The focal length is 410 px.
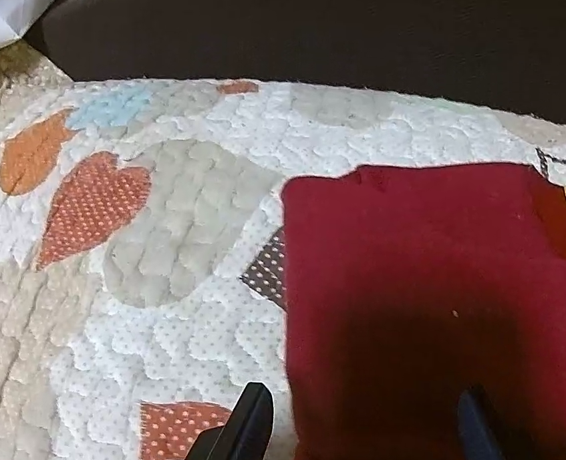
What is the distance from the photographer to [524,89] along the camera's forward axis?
32.7 cm

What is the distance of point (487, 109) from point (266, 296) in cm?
26.6

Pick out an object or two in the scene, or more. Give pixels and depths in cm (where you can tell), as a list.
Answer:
- dark red shirt (501,341)
- quilt (69,329): 20.5 cm

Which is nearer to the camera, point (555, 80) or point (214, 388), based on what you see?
point (214, 388)

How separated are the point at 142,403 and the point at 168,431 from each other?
0.064 ft

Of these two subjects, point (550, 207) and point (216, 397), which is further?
point (550, 207)

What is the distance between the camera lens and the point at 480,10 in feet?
0.968

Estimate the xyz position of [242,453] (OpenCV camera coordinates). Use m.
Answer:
(-0.011, 0.051, 0.085)

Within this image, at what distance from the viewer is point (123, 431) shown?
0.167 metres

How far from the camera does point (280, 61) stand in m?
0.379

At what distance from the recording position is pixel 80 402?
177 millimetres

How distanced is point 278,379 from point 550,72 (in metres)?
0.356

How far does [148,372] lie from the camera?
0.612ft

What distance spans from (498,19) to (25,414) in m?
0.443

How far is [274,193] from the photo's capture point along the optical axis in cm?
25.3

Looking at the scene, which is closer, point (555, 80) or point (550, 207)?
point (550, 207)

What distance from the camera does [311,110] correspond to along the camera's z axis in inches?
12.40

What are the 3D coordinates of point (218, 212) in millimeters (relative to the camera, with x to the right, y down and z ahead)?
(-39, -11, 247)
